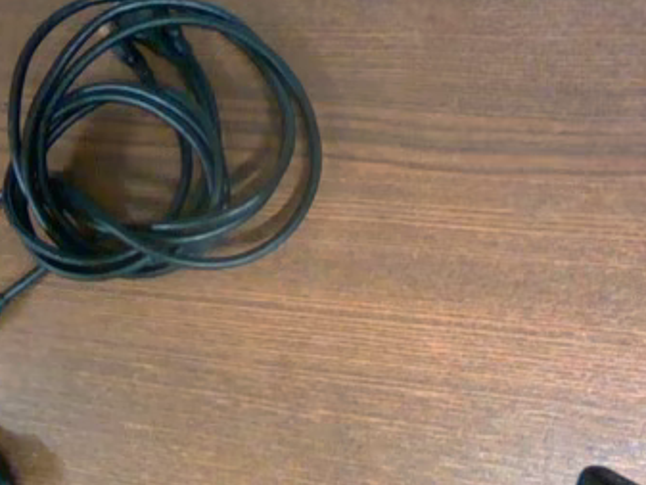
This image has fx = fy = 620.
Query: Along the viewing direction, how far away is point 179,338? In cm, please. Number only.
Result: 30
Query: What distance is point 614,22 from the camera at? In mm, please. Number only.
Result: 308
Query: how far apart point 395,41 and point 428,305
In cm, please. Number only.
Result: 13
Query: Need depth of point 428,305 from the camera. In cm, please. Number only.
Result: 29
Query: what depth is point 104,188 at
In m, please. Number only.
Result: 0.32
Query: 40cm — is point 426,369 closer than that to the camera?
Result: Yep
